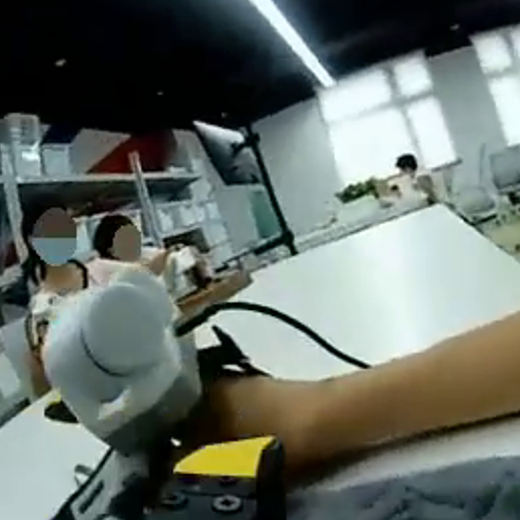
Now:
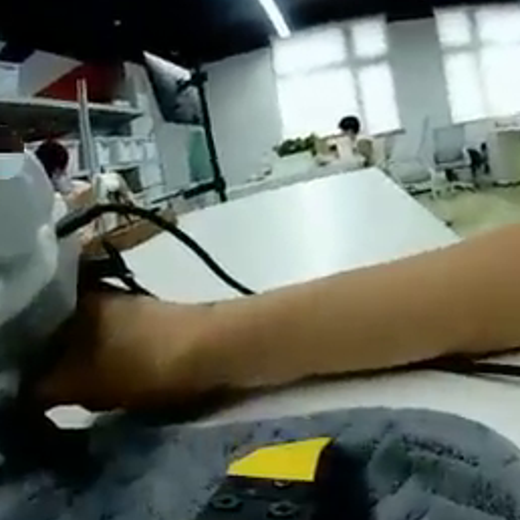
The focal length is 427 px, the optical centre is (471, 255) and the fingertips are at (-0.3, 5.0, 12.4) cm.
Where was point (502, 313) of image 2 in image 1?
out of view
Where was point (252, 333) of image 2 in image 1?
[373, 402]
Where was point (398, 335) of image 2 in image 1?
[504, 389]
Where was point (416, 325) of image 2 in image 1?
[519, 378]
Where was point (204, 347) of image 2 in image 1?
[328, 418]
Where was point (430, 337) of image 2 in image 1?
out of view
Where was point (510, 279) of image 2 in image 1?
out of view
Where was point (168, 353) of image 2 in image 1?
[293, 425]
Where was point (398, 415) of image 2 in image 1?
[514, 463]
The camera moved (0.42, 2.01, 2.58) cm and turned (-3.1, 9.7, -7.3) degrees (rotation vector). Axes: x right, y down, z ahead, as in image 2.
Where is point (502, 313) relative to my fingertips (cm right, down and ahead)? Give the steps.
In image 1: out of view, so can't triangulate
Depth ≈ 18.7 cm
Right of the camera = (x - centre x) * depth / focal length = (502 - 471) * 18.7 / 427 = 1.4 cm
Down from the camera = (y - centre y) * depth / focal length = (313 - 255) * 18.7 / 427 = 2.5 cm
Offset = (right, down, depth) - fingertips = (1.4, 2.5, 18.7) - (-0.3, 5.0, 12.4) = (1.7, -2.5, 6.3) cm
Between the fingers? no
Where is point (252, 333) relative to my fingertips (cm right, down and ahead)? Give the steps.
In image 1: (373, 402)
Lens distortion: large, but it mostly cancels out here
Corrected for the turn = (373, 402) rotated by (3.1, -9.7, 7.3) degrees = (278, 366)
Parallax in y = 366 - 333 = 33 px
Pixels from centre = 366 - 255 = 111 px
Depth = (focal length * move down - pixels from centre * move ahead) / parallax = (427 * 2.01 - 111 * 2.58) / 33 = (858.27 - 286.38) / 33 = 571.89 / 33 = 17.3 cm
Right of the camera ≈ -9.9 cm
Down from the camera ≈ 3.5 cm
Offset = (right, down, depth) - fingertips = (-9.9, 3.5, 17.3) - (-0.3, 5.0, 12.4) = (-9.6, -1.5, 4.9) cm
Between the fingers? no
